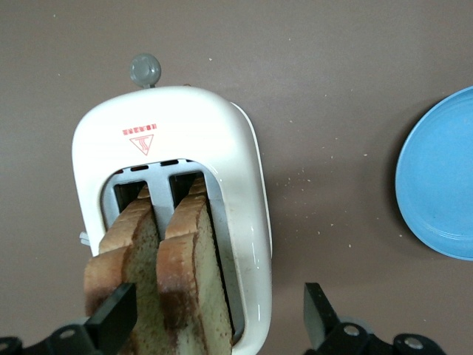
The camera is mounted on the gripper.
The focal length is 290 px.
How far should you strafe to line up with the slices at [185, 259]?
Roughly 16 mm left.
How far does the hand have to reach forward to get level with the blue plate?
Roughly 173 mm.
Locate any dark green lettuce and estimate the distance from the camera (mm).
I can't spot any dark green lettuce.
